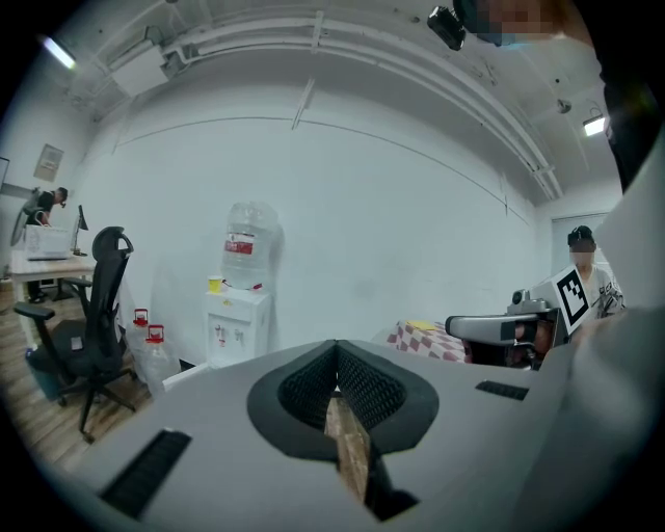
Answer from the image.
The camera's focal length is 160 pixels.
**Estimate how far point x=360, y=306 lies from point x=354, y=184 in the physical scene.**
33.4 inches.

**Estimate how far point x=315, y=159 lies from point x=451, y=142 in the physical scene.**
57.9 inches.

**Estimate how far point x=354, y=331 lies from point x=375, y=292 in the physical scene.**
12.5 inches.

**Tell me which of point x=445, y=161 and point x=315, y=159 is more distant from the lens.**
Point x=445, y=161.

